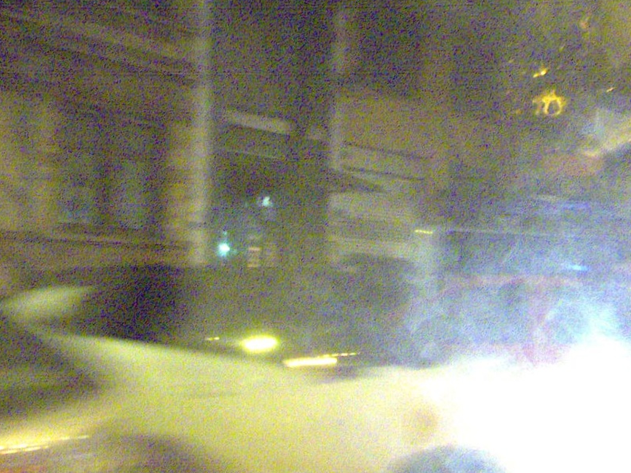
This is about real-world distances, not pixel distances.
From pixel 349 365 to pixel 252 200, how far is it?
478 inches

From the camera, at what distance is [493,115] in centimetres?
2231

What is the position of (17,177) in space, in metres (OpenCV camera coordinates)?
(-4.53, -0.88, 11.62)

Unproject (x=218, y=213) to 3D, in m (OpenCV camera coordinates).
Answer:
(-1.81, -0.41, 14.62)

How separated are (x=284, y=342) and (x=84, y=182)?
43.8ft

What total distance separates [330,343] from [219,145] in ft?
35.9

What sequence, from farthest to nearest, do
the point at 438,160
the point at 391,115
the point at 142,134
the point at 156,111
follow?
the point at 438,160 > the point at 391,115 > the point at 142,134 > the point at 156,111

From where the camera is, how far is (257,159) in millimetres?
16066

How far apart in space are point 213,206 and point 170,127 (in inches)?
65.2

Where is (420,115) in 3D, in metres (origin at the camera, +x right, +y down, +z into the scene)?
(2.42, -2.76, 19.55)

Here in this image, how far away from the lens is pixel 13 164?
456 inches

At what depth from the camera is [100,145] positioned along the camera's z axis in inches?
517

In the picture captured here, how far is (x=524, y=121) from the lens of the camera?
2322 centimetres

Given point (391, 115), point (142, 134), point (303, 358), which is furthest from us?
point (391, 115)

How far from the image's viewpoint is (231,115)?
1542cm

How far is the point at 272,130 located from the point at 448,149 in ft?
19.4

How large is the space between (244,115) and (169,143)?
2.20 metres

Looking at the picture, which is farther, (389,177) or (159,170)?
(389,177)

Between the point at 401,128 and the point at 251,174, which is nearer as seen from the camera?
the point at 251,174

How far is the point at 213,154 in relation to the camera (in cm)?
1474

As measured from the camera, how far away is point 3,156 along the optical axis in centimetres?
1144

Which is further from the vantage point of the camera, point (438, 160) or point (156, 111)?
point (438, 160)

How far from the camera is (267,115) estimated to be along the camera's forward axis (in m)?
16.1
